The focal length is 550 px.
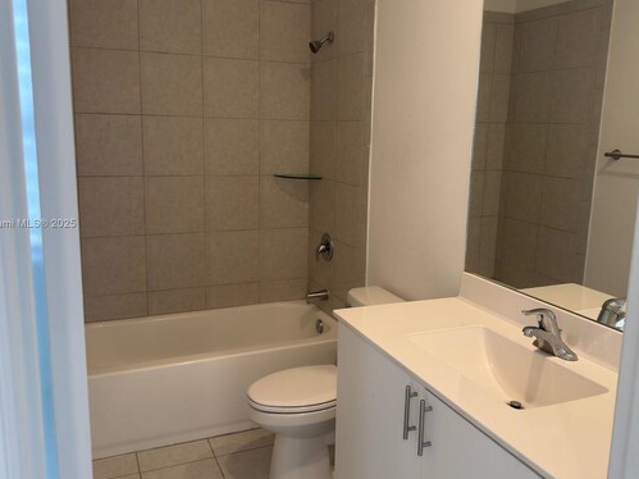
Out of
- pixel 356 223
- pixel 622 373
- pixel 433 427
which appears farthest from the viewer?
pixel 356 223

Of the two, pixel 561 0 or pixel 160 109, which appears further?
pixel 160 109

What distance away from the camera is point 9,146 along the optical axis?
44 cm

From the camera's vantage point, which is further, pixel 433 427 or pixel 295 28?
pixel 295 28

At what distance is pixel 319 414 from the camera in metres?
2.18

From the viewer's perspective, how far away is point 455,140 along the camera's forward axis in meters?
1.98

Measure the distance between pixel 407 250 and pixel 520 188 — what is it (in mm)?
637

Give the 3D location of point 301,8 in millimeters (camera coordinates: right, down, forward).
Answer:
(-103, -1323, 3132)

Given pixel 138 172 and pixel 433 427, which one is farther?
pixel 138 172

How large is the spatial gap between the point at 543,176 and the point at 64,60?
1.56 meters

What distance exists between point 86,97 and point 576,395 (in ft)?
8.36

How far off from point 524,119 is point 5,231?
65.1 inches

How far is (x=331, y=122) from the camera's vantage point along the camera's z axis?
117 inches

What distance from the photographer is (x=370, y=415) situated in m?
1.65

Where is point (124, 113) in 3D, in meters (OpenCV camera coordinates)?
(-1.02, -0.66, 2.88)

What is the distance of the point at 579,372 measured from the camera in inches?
55.6

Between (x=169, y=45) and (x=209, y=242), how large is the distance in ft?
3.59

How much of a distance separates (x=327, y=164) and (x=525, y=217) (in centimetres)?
145

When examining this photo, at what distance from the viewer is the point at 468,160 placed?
192 centimetres

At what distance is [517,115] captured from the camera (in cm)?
179

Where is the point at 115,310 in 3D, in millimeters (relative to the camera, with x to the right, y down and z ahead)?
(-1120, 390, 3063)

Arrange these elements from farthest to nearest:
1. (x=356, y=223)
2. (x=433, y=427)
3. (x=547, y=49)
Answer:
(x=356, y=223) > (x=547, y=49) > (x=433, y=427)

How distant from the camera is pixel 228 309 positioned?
130 inches
